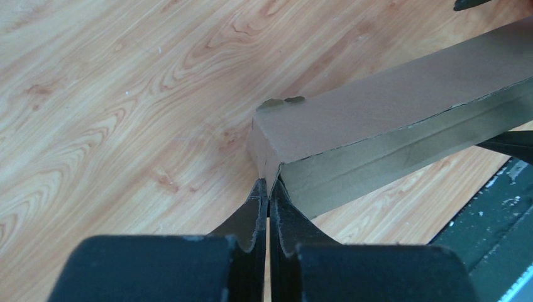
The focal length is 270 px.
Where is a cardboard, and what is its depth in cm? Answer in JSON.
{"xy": [343, 141], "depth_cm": 11.5}
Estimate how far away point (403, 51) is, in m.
0.356
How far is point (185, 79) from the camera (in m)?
0.327
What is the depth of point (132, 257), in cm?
3.2
